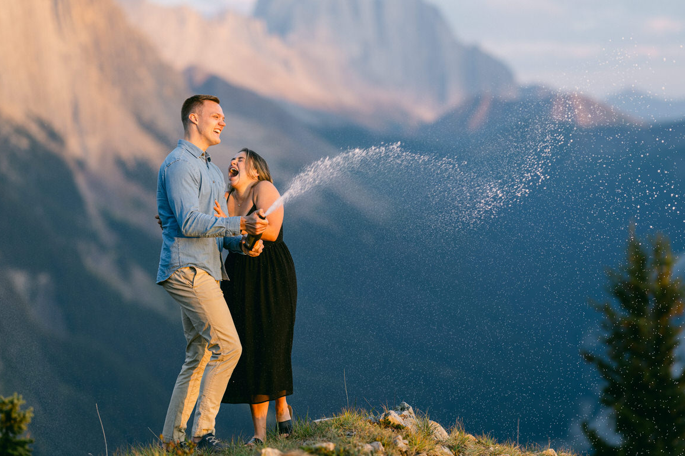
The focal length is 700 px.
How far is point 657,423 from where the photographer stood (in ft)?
86.2

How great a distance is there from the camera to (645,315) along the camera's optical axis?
88.7 feet

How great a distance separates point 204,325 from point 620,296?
24.4 meters

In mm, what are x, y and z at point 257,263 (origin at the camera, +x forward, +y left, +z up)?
(7470, 903, -375)

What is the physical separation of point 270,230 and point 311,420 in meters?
2.46

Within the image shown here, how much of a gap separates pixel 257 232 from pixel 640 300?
24294 mm

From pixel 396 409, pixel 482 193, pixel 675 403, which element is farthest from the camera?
pixel 675 403

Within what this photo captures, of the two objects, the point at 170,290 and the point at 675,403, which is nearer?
the point at 170,290

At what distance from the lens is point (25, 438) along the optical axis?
557 inches

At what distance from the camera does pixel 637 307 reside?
1075 inches

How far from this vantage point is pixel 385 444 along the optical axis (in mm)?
7122

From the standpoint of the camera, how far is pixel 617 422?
86.0ft

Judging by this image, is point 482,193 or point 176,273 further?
point 482,193

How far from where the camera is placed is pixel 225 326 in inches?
268

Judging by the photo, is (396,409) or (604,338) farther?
(604,338)

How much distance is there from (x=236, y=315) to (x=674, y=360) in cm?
2398

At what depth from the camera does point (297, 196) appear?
857 cm

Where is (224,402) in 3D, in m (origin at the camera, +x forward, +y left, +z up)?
(6.83, 1.14, -1.69)

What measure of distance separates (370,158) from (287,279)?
2.73 m

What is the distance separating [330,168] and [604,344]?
21.2 m

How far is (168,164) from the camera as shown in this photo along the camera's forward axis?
679cm

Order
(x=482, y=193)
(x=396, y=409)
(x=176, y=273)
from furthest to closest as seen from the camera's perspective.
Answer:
1. (x=482, y=193)
2. (x=396, y=409)
3. (x=176, y=273)

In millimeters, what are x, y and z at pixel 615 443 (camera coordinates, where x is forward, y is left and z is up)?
(26508, -10485, -8290)
